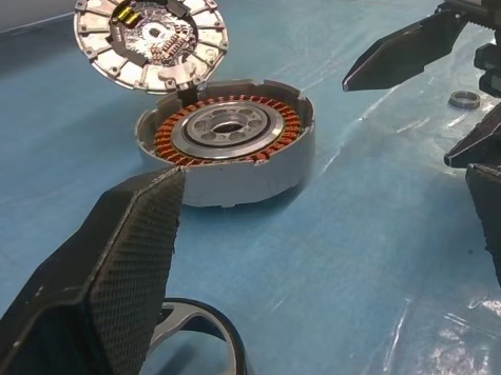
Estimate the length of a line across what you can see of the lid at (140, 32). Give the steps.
Physical size ≈ 8.9 cm
Endpoints: (75, 32), (226, 32)
Size in pixels = 226 - 75 = 151 px
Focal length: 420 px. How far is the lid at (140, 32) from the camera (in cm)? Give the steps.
Depth = focal length × physical size / size in pixels = 420 × 8.9 / 151 = 24.8 cm
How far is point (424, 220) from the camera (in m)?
0.204
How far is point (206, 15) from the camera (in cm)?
26.9
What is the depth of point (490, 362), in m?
0.143
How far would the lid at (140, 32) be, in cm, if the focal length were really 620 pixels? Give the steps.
Depth = focal length × physical size / size in pixels = 620 × 8.9 / 151 = 36.5 cm
